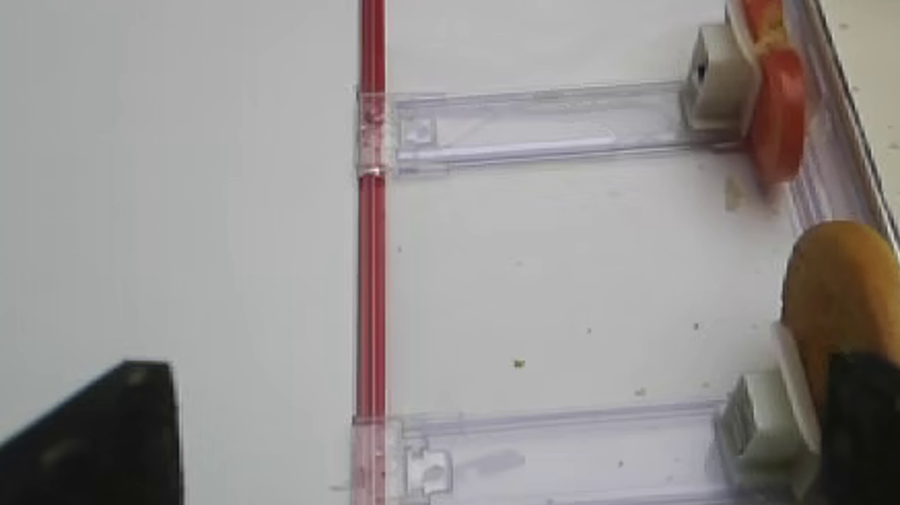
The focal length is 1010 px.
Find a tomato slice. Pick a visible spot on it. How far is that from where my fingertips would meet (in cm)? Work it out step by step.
Where the fingertips would meet: pixel (503, 426), depth ≈ 12.1 cm
Tomato slice: pixel (777, 126), depth ≈ 34.4 cm
Ahead = object depth − fingertip depth = 34.4 − 12.1 = 22.3 cm
Right of the fingertips ≈ 9.5 cm
Down from the fingertips ≈ -5.1 cm
Distance = √(ahead² + right² + down²) = √(22.3² + 9.5² + (-5.1)²) = 24.8 cm
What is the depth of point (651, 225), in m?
0.380
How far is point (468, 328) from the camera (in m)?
0.359
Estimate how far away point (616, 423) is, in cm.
33.8
